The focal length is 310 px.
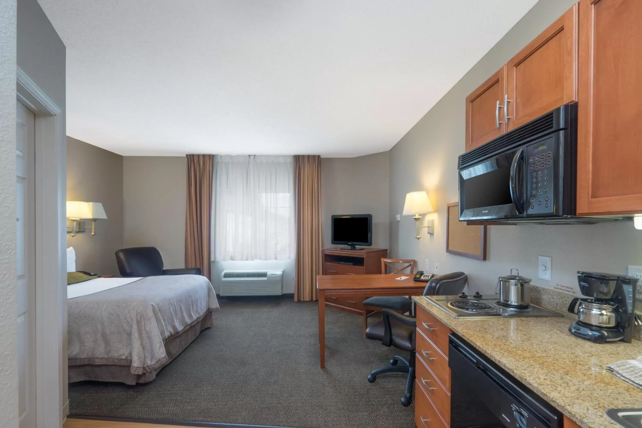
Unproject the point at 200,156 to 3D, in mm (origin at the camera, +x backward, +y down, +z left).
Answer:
(-5078, -951, 1985)

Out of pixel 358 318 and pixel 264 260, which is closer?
pixel 358 318

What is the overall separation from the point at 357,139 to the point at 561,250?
305 centimetres

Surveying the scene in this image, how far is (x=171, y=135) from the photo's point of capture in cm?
399

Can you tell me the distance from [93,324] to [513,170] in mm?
2933

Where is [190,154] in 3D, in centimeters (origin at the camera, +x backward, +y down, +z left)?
(-504, -98, 213)

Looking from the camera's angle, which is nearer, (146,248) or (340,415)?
(340,415)

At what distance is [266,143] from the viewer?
4398 millimetres

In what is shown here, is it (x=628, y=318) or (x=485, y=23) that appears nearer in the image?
(x=628, y=318)

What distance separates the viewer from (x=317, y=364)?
2748 millimetres

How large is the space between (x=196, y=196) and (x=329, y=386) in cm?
380

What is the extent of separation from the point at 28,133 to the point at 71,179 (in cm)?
278

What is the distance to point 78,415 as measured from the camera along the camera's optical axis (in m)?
2.03

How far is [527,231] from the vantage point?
1746mm

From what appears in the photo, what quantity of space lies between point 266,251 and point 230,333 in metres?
1.77

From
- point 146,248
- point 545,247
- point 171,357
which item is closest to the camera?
point 545,247

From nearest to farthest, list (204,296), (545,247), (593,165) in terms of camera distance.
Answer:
(593,165)
(545,247)
(204,296)

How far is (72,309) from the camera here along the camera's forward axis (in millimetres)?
2363

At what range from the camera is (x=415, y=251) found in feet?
12.1

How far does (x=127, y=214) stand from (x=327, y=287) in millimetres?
4226

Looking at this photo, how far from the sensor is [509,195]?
1.31m

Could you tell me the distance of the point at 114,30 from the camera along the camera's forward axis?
6.08 ft

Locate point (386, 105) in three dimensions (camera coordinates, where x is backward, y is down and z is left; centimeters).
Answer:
(-304, -107, -65)
